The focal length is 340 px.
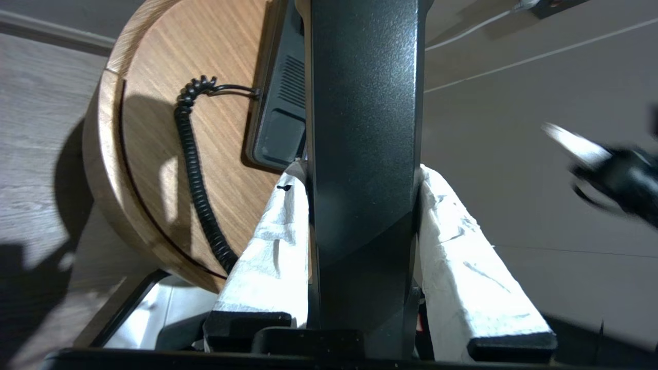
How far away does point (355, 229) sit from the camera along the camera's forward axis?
0.403ft

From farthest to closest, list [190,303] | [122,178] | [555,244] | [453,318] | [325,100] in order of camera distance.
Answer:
[555,244] > [190,303] > [122,178] > [325,100] > [453,318]

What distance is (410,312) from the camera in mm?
133

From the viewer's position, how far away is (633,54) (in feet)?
2.39

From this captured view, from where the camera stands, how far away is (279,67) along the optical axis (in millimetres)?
379

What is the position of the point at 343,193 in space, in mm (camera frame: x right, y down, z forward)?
(4, 1, 119)

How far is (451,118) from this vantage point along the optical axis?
1053 millimetres

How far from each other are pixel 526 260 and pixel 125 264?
1034 millimetres

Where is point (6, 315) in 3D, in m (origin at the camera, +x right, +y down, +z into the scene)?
(-0.659, 0.253, 0.672)

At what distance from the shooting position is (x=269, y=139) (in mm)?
379

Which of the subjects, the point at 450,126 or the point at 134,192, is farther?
the point at 450,126

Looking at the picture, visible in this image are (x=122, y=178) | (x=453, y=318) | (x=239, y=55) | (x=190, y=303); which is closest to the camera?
(x=453, y=318)

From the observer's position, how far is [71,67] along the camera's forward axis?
0.74 metres

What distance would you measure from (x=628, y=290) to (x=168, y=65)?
98.8 cm

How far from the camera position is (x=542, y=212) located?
863 millimetres

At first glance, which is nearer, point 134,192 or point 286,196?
point 286,196

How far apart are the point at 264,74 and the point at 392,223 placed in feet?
1.03

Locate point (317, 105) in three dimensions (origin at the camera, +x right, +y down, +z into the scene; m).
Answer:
(-0.004, -0.029, 0.112)

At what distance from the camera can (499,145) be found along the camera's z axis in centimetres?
94.4

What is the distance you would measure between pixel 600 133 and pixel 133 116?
935 mm

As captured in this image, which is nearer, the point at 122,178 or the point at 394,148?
the point at 394,148

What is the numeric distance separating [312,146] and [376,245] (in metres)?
0.04

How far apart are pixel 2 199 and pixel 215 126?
2.033 ft
